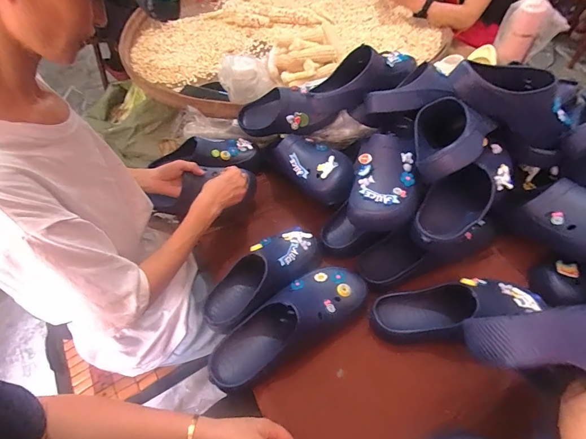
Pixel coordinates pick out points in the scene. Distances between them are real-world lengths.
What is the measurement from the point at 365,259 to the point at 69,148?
1.770 ft

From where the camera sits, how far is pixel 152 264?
1.856ft

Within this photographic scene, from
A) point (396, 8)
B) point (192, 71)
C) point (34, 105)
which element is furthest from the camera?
point (396, 8)

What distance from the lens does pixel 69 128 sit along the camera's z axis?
49.0 centimetres

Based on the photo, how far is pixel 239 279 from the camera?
2.085 ft

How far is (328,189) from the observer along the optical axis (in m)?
0.657

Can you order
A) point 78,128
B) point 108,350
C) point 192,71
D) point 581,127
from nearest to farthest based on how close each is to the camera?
point 78,128 < point 581,127 < point 108,350 < point 192,71

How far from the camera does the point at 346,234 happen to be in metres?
0.696

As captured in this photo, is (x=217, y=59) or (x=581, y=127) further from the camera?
(x=217, y=59)

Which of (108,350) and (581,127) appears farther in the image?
(108,350)

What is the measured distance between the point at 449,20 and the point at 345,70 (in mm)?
746

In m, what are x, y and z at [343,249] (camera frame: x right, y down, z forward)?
(0.103, 0.061, 0.666)

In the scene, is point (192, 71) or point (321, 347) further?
point (192, 71)

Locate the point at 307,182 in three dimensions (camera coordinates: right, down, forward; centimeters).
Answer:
(3.0, -7.8, 68.8)

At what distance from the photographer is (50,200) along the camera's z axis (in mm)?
409

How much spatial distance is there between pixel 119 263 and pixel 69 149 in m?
0.181

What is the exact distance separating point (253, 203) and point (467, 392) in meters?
0.550

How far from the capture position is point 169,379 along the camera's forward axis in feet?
2.497

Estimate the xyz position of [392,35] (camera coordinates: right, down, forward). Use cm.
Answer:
(35.6, -66.1, 117.7)

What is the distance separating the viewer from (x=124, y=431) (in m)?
0.404

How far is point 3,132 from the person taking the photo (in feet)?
1.312

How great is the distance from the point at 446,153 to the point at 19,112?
1.992ft

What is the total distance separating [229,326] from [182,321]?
0.658ft
